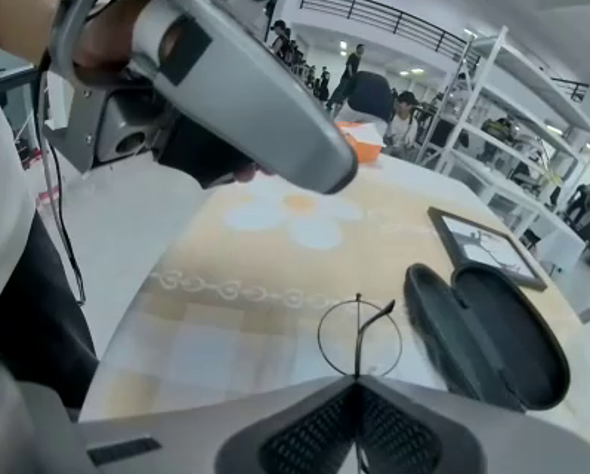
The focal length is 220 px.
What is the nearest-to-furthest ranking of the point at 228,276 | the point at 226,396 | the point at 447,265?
the point at 226,396
the point at 228,276
the point at 447,265

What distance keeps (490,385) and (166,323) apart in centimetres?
25.0

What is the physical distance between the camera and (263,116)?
0.250 ft

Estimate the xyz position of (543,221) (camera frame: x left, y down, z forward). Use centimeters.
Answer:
(-239.9, -24.8, 133.1)

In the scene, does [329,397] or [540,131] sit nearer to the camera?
[329,397]

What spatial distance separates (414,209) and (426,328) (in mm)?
281

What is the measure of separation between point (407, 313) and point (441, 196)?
1.326 feet

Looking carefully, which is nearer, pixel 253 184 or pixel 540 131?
pixel 253 184

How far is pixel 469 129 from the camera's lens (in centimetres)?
159.2

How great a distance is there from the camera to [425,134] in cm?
221.7

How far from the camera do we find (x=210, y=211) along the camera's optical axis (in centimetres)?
27.0

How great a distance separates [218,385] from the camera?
4.81 inches

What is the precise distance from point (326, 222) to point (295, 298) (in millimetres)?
126

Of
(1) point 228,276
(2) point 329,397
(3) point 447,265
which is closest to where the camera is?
(2) point 329,397

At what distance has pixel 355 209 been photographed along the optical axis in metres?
0.32

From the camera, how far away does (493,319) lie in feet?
0.50

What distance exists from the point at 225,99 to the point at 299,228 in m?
0.20

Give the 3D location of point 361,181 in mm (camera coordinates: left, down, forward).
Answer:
(-124, -110, 413)

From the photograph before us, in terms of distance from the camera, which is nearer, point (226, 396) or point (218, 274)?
point (226, 396)

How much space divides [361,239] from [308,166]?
0.19m

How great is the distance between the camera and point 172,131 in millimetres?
128

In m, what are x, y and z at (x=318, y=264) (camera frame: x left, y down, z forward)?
(-0.023, 0.027, 0.218)

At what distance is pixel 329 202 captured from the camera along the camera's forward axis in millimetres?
324
